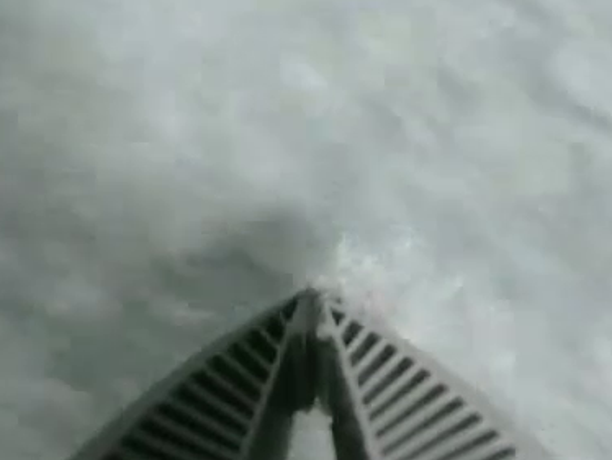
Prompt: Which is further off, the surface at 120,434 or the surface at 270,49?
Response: The surface at 270,49

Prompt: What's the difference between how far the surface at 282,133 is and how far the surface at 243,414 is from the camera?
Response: 2.1 inches

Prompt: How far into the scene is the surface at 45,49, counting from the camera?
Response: 6.6 inches

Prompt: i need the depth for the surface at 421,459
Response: 3.5 inches

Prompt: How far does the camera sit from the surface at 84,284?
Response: 6.2 inches

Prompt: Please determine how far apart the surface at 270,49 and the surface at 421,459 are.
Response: 3.9 inches

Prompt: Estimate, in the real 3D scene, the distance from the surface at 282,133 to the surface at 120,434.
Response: 3.1 inches

